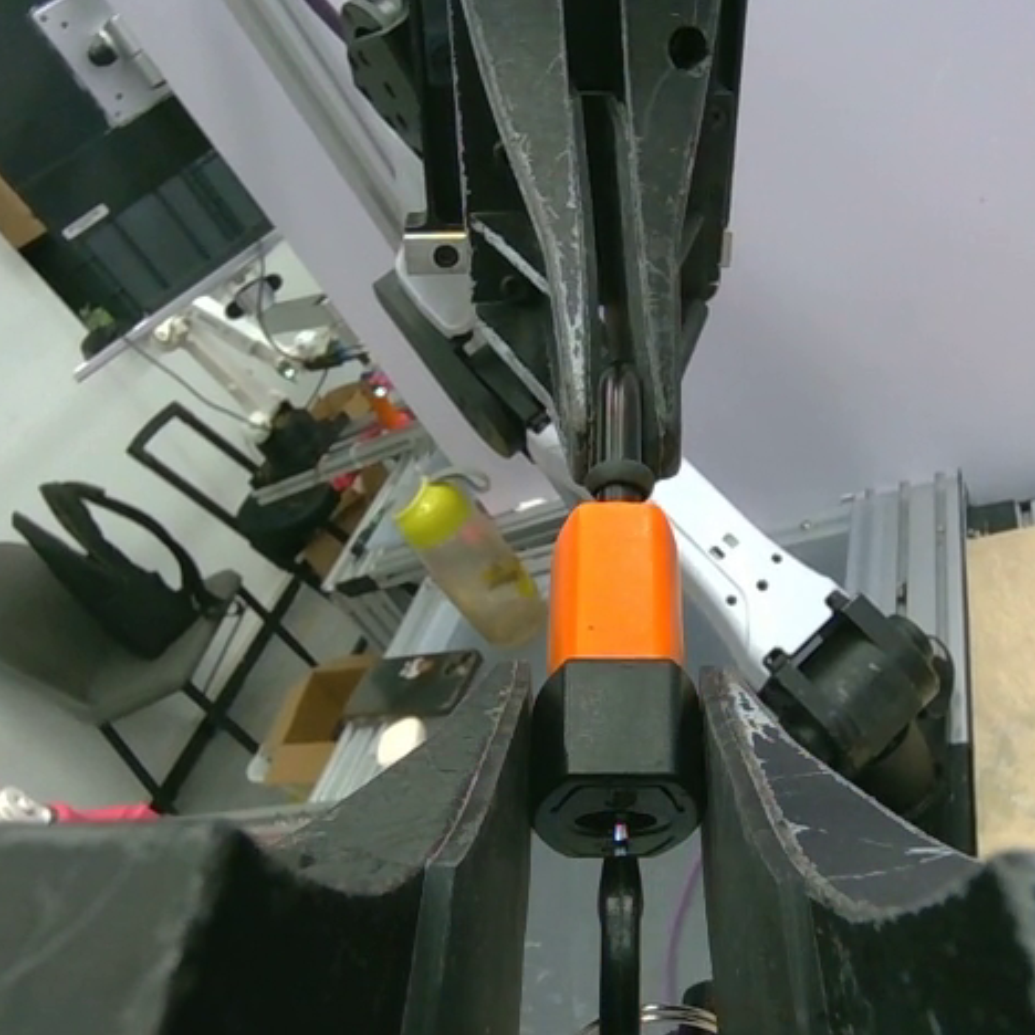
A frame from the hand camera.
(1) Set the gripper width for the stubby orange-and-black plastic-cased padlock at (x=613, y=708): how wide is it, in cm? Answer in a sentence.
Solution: The stubby orange-and-black plastic-cased padlock at (x=613, y=708) measures 1.8 centimetres across.
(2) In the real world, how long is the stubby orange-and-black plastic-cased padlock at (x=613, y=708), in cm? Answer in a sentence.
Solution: The span of the stubby orange-and-black plastic-cased padlock at (x=613, y=708) along its longest direction is 4.6 centimetres.
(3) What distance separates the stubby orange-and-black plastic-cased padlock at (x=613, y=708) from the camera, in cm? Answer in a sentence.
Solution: The estimated depth of the stubby orange-and-black plastic-cased padlock at (x=613, y=708) from the camera is 12.1 centimetres.
